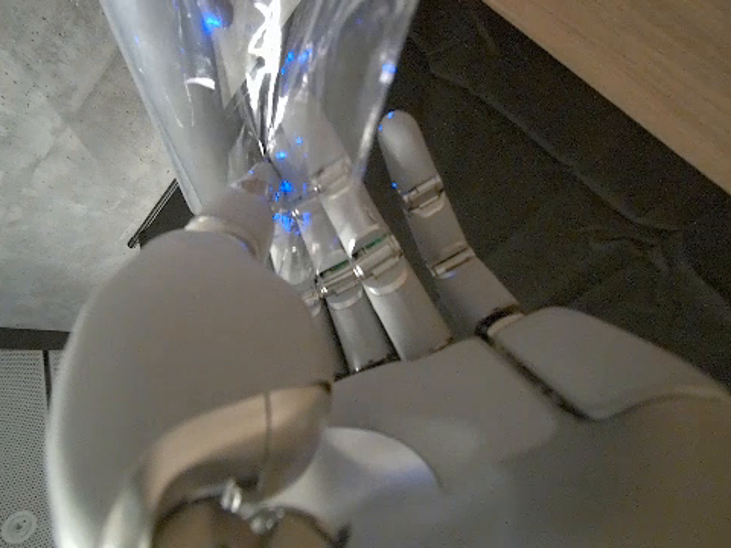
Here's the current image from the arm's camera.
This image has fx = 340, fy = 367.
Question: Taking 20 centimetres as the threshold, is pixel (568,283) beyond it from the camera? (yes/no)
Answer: Yes.

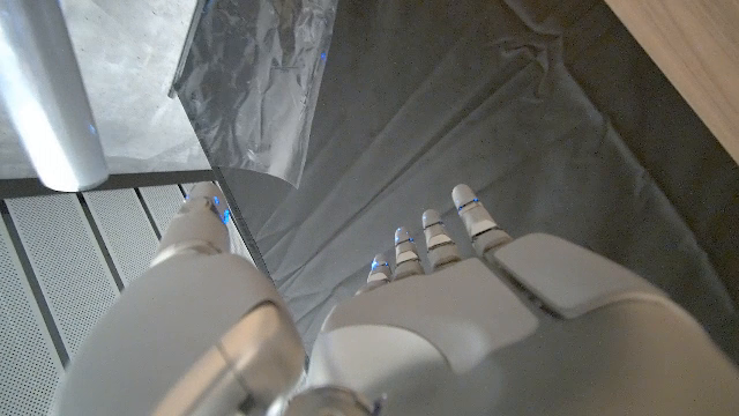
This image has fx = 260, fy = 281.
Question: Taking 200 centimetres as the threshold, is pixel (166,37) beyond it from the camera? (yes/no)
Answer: No.

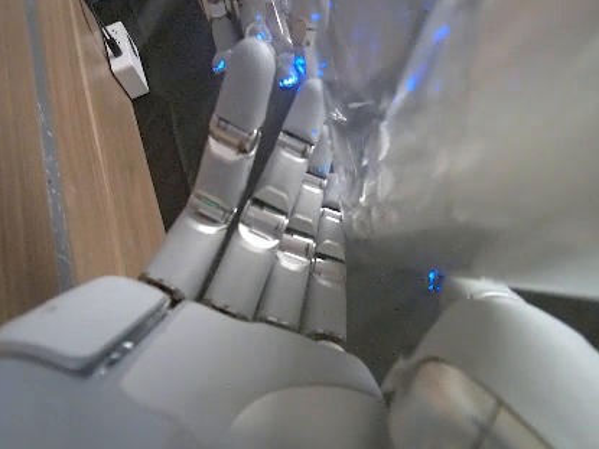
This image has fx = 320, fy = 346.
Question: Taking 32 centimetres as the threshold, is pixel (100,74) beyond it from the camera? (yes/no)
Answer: Yes.

